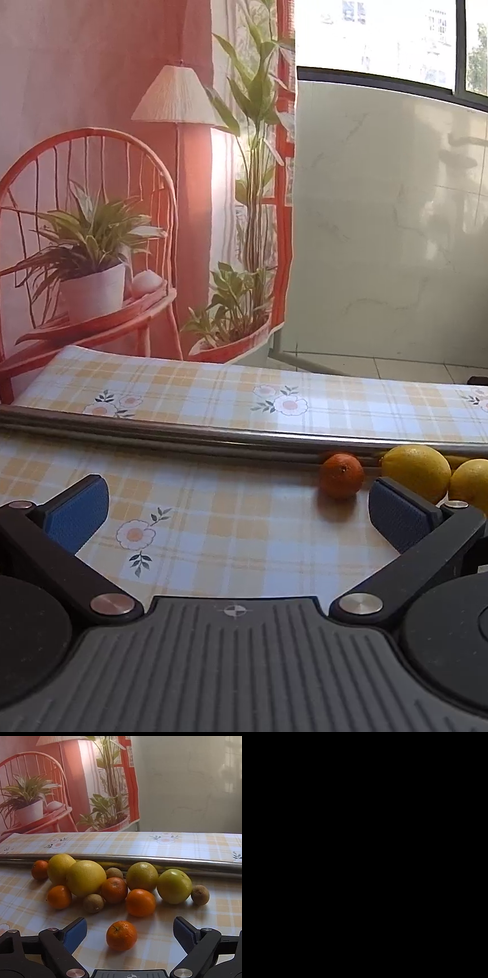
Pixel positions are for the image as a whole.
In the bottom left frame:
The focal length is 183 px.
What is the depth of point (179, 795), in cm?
118.8
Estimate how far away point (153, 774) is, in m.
1.128
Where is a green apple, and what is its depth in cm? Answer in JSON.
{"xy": [174, 886], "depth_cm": 22.3}
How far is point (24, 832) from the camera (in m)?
0.714
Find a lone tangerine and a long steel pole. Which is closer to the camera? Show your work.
Lone tangerine: at (121, 935), depth ~ 18.4 cm
Long steel pole: at (162, 862), depth ~ 27.9 cm
Depths: 18.4 < 27.9
Closer to the camera: lone tangerine
